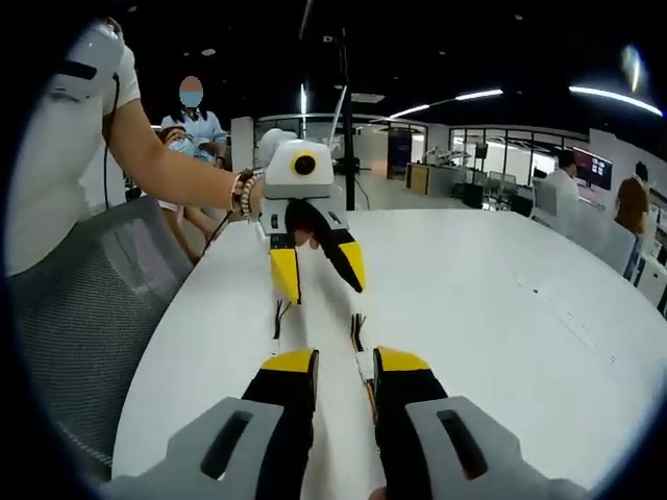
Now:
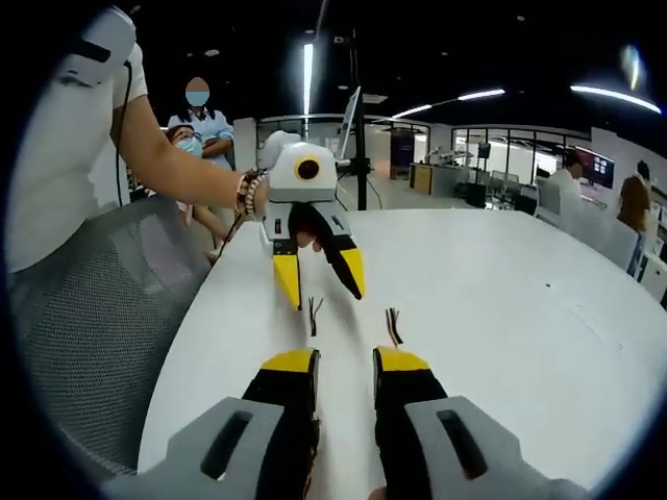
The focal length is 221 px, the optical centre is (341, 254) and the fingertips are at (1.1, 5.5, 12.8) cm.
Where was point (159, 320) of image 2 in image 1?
[145, 317]
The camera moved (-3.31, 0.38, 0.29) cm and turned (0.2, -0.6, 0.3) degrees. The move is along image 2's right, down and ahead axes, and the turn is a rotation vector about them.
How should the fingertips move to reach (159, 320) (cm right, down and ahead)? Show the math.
Match in image 1: (145, 317)
Lens distortion: too large to triangulate
Estimated depth ≈ 20.8 cm
Right of the camera ≈ -23.9 cm
Down from the camera ≈ 8.7 cm
From the fingertips = (right, down, depth) - fingertips = (-23.9, 8.7, 20.8) - (1.1, 5.5, 12.8) = (-25.0, 3.2, 8.0) cm
If I closed now, would that point be between the fingertips? no
